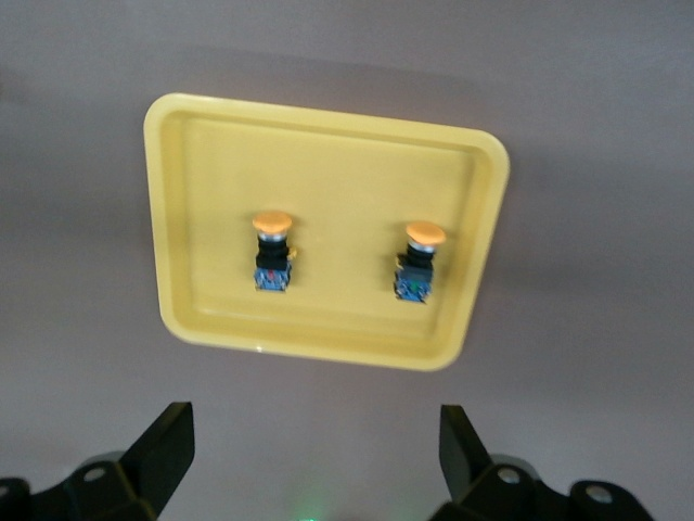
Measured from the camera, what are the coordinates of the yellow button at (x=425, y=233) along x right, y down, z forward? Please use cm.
(7.4, -2.8, 41.3)

